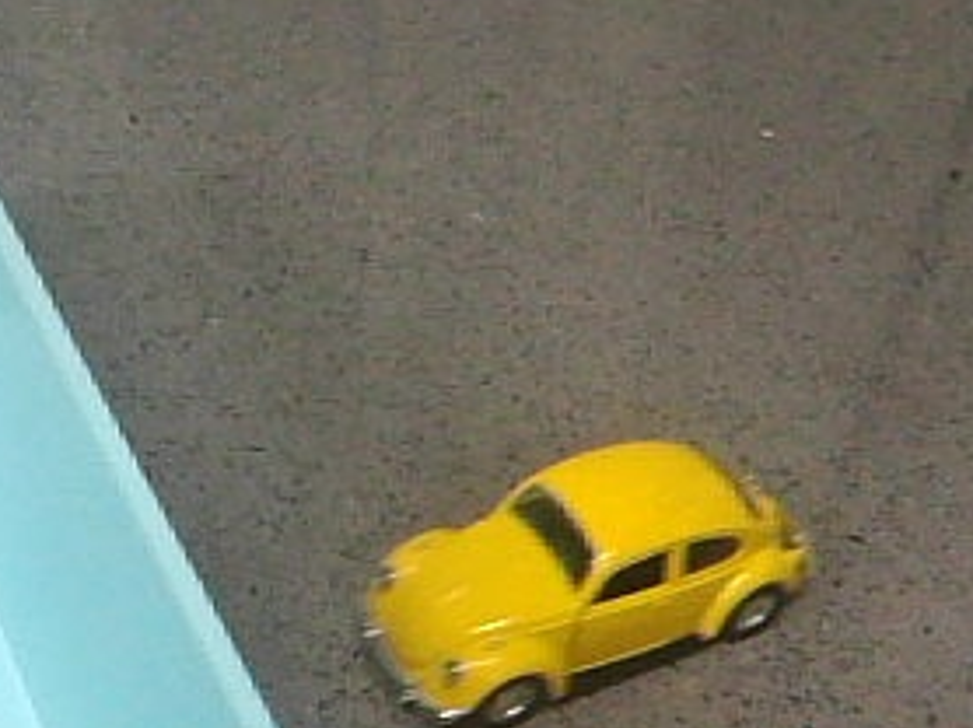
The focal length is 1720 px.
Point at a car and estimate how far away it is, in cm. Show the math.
Position in the image: (628, 551)
Opposite edges: (371, 656), (776, 501)
Span in pixels = √((776 - 371)² + (656 - 501)²) = 434 px
True span ≈ 10.5 cm
Depth = focal length · true span / span in pixels = 1720 · 10.5 / 434 = 41.6 cm
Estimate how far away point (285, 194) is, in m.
0.557
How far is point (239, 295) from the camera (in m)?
0.512
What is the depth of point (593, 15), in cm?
67.9
